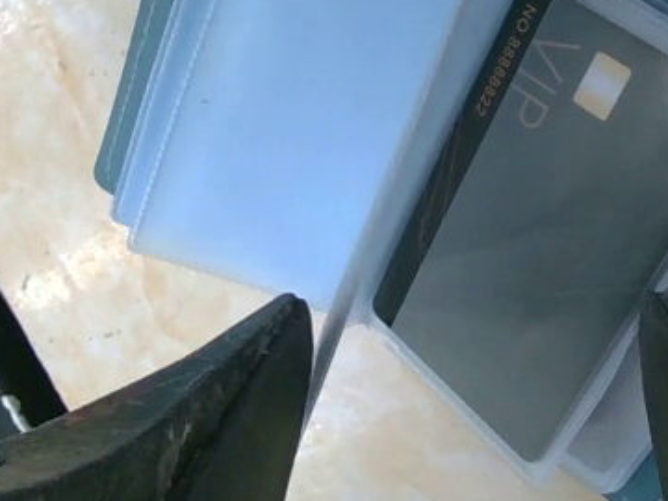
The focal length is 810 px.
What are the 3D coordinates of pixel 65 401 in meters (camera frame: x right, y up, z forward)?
(-0.079, -0.046, 0.269)

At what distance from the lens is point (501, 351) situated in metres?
0.157

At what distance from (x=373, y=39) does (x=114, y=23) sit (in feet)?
0.297

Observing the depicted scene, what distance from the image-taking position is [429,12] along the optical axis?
0.491 feet

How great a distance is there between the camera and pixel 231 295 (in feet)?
0.737

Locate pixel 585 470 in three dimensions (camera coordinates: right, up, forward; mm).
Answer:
(53, -47, 165)

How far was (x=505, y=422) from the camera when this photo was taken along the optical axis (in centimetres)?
16.1

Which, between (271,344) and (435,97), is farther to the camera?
(435,97)

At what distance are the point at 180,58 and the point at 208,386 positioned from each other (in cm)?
8.5

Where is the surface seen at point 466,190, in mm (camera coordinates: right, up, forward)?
(26, 12, 156)

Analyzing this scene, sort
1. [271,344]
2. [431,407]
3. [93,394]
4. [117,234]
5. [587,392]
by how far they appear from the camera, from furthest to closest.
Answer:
[93,394] > [117,234] > [431,407] > [587,392] > [271,344]

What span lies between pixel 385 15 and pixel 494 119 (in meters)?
0.029

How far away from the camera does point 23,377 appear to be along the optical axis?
276 millimetres

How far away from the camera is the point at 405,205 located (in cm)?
16.6

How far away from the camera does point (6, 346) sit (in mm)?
276

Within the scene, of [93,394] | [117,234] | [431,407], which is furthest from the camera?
[93,394]

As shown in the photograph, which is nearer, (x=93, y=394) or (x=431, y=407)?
(x=431, y=407)

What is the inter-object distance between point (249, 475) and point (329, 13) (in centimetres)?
8.6

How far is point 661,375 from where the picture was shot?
0.125 m

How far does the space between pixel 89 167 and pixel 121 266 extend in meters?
0.029

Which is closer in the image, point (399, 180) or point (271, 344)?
point (271, 344)

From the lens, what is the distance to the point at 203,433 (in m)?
0.099

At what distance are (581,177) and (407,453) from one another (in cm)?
10.1
